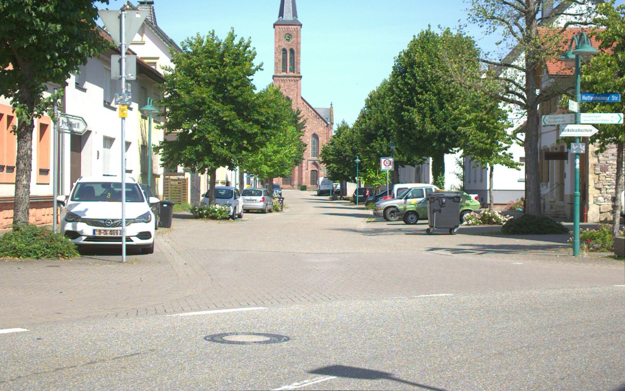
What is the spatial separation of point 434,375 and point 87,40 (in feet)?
44.2

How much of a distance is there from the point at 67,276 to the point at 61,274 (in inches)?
13.6

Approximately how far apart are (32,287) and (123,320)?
344 cm

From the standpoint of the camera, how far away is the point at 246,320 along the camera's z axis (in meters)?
11.5

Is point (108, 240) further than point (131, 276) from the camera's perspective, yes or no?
Yes

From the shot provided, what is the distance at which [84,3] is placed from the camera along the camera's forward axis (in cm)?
2091

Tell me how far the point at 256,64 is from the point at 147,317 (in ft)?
127

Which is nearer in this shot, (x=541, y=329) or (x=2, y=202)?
(x=541, y=329)

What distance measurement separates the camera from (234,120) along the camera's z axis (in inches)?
1963

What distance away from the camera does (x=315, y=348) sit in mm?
9722

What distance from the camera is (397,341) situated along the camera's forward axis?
10127mm

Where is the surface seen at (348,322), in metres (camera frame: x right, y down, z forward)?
(0.39, 1.34, 11.52)

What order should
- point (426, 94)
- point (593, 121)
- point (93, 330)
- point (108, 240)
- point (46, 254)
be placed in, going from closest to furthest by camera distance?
point (93, 330), point (46, 254), point (108, 240), point (593, 121), point (426, 94)

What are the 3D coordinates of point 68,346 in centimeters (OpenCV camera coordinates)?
(-208, 132, 957)

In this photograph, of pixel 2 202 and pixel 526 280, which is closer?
pixel 526 280

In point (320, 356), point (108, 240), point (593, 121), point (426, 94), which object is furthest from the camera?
point (426, 94)

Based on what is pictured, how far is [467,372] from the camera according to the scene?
28.3 ft

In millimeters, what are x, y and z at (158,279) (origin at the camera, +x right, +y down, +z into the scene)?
(-2188, 1262, 16073)

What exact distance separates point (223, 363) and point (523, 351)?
2.78 meters

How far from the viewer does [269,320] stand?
11.4 meters

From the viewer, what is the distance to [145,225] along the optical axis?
20718 millimetres

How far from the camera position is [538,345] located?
10.1 metres

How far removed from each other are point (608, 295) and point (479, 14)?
1945cm
